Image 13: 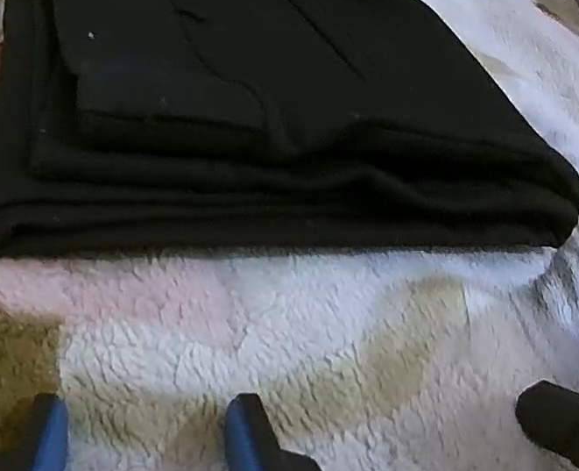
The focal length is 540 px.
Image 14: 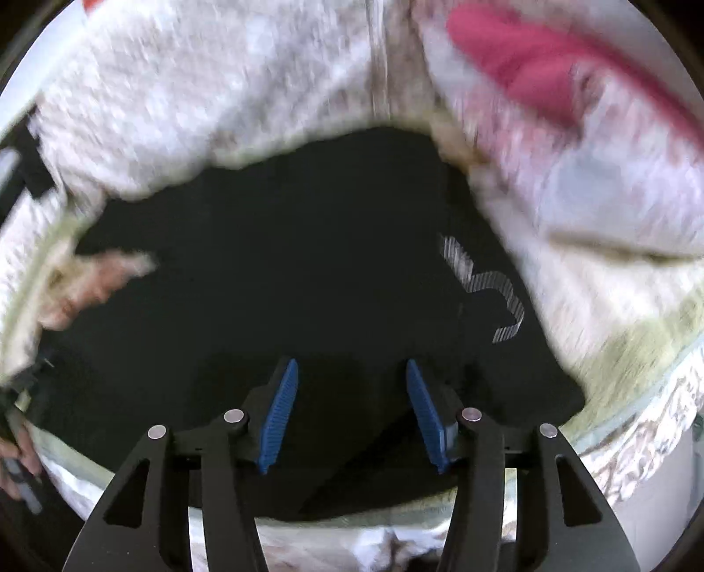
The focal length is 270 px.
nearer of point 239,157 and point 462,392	point 462,392
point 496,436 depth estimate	61 millimetres
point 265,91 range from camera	332 millimetres
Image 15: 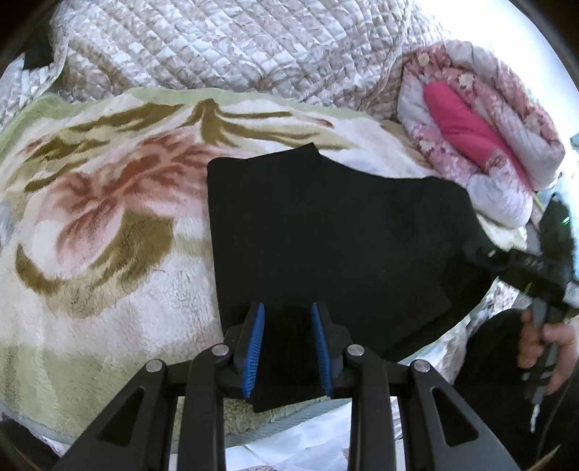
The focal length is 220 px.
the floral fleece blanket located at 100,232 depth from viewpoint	136 millimetres
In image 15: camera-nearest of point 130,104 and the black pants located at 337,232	the black pants located at 337,232
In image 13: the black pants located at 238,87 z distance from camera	150 millimetres
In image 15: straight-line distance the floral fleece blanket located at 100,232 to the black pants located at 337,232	203 millimetres
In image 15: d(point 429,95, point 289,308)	604 millimetres
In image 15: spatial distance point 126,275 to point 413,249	251 millimetres
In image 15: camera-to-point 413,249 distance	200 millimetres
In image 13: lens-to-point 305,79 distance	183 millimetres
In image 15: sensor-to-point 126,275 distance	122 millimetres
